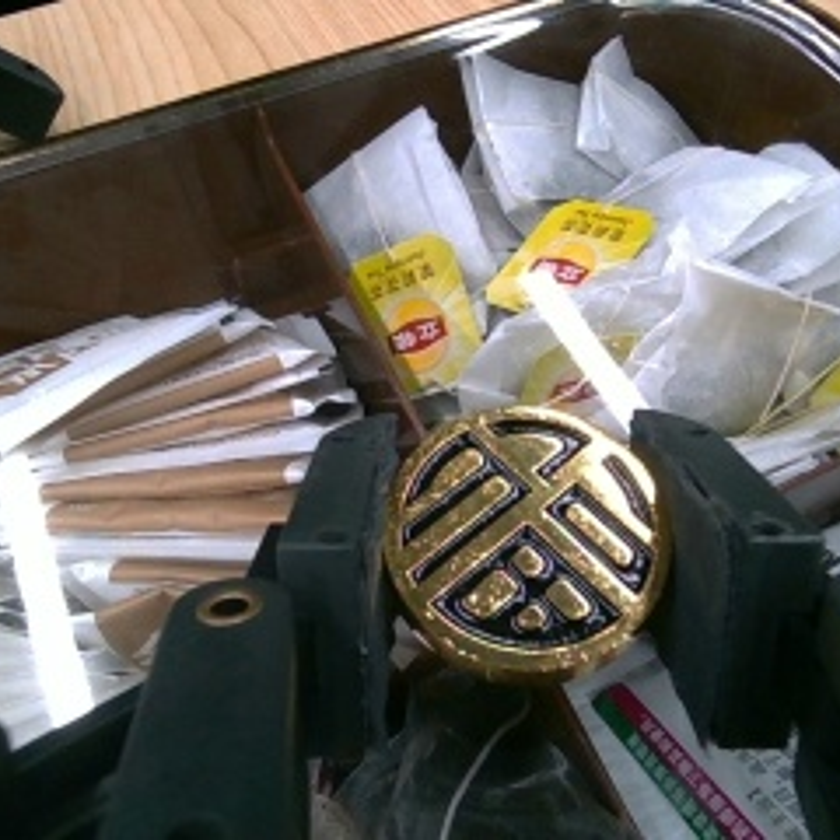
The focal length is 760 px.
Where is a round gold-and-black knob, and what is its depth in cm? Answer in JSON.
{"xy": [523, 540], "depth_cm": 8.6}
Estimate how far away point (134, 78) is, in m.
0.269
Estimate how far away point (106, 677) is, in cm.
10.7
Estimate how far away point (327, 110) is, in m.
0.171
